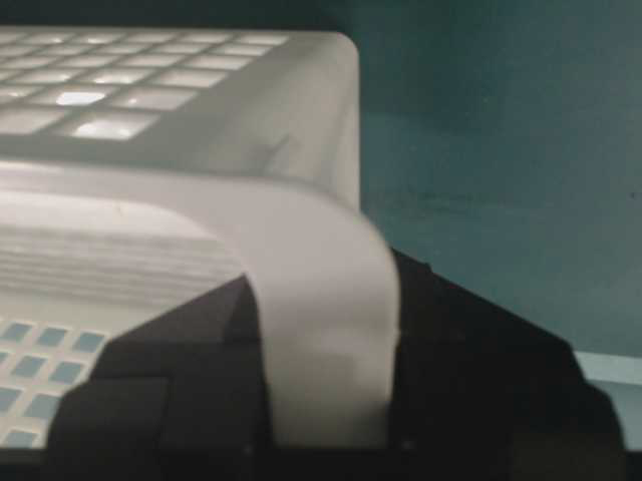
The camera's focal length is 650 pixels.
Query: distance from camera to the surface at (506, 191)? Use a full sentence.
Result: The surface at (506, 191) appears at a camera distance of 19.8 cm.
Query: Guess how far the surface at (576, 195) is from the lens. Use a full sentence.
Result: The z-distance from the camera to the surface at (576, 195) is 19.4 cm.
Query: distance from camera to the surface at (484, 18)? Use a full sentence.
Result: The camera sees the surface at (484, 18) at a depth of 17.3 cm.
